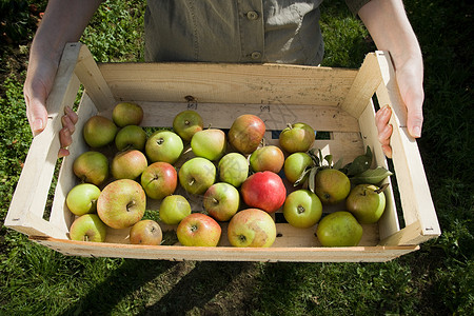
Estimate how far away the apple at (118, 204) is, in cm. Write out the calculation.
Edges: (96, 204), (146, 204)
Real size ≈ 7.7 cm
Size in pixels = 146 − 96 = 50 px
Focal length ≈ 310 px
Distance from the camera = focal length × real size ÷ size in pixels = 310 × 7.7 ÷ 50 = 47.7 cm
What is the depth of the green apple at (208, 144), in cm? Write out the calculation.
Edges: (190, 144), (226, 144)
Real size ≈ 6.1 cm
Size in pixels = 226 − 190 = 36 px
Distance from the camera = focal length × real size ÷ size in pixels = 310 × 6.1 ÷ 36 = 52.5 cm
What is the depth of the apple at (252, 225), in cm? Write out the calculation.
Edges: (227, 229), (276, 229)
Real size ≈ 7.4 cm
Size in pixels = 276 − 227 = 49 px
Distance from the camera = focal length × real size ÷ size in pixels = 310 × 7.4 ÷ 49 = 46.8 cm
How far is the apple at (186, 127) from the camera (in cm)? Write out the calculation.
Edges: (177, 134), (198, 113)
Real size ≈ 5.4 cm
Size in pixels = √((198 − 177)² + (134 − 113)²) = 30 px
Distance from the camera = focal length × real size ÷ size in pixels = 310 × 5.4 ÷ 30 = 55.8 cm
